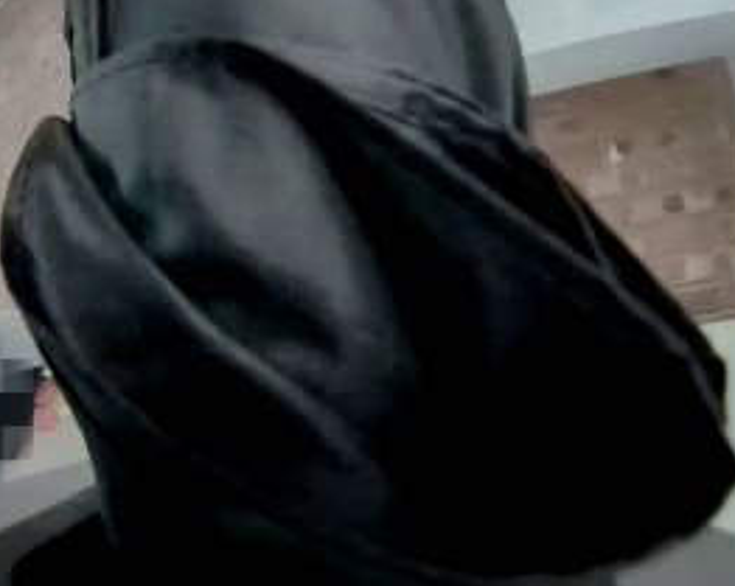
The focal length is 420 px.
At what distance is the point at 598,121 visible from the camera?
2.272 ft

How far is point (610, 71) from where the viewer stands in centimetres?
54.7

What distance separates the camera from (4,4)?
1.10m

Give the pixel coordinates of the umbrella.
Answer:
(338, 382)

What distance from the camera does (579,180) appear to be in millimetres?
724

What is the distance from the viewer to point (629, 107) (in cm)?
67.0

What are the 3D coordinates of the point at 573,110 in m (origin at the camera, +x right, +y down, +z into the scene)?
(0.378, -0.314, 0.701)

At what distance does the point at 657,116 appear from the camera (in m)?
0.66

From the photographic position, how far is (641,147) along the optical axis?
2.231 feet

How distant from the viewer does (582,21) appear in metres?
0.41
